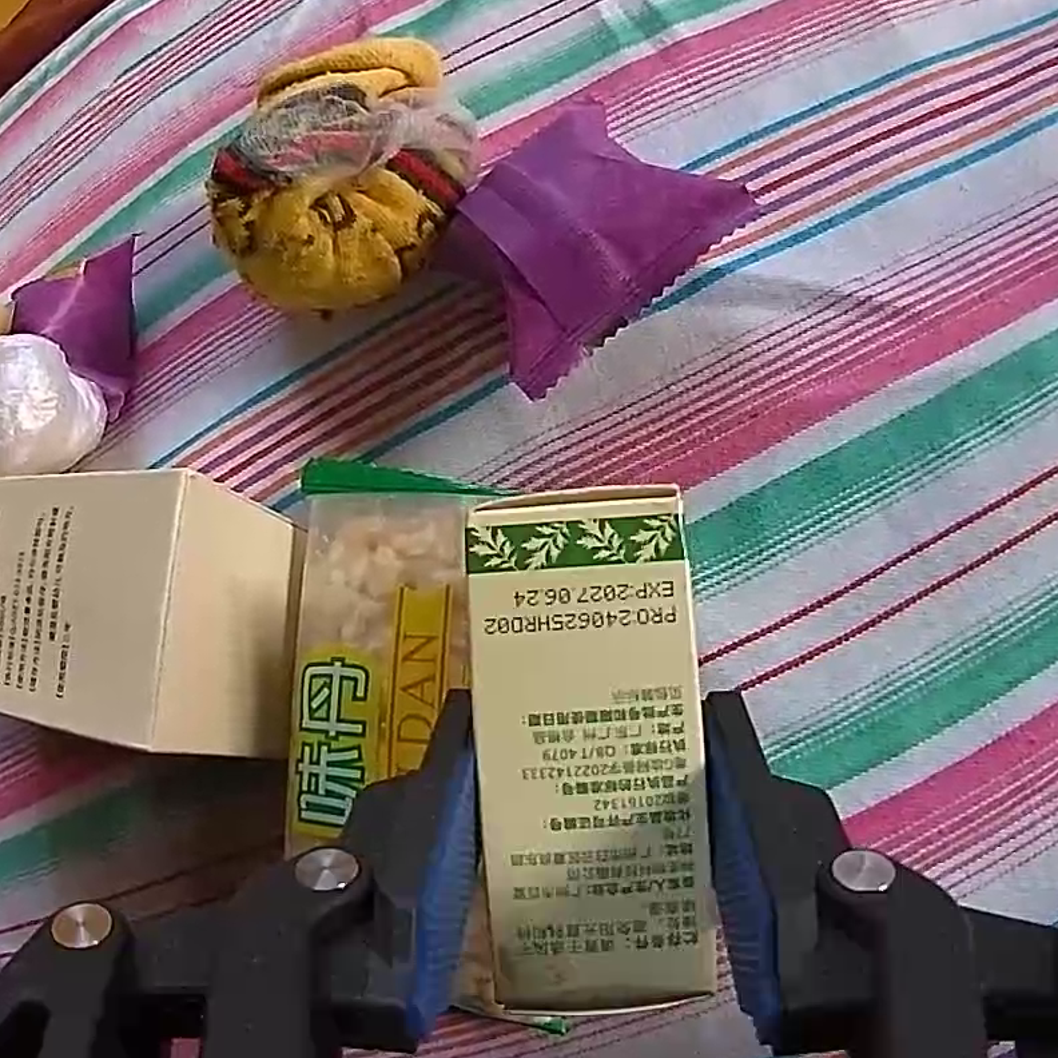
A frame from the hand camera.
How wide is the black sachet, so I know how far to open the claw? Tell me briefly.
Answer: I can't spot any black sachet.
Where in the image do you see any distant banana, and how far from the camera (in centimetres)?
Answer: I can't tell, because I don't see any distant banana.
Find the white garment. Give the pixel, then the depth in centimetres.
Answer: This photo doesn't show any white garment.
Quick one: depth of the plain cream box? Tell me briefly.
Answer: Maybe 12.6 centimetres.
Give a pixel on the green-and-cream carton, and its distance along the optical axis in centimetres.
Answer: (581, 739), 10.3 centimetres
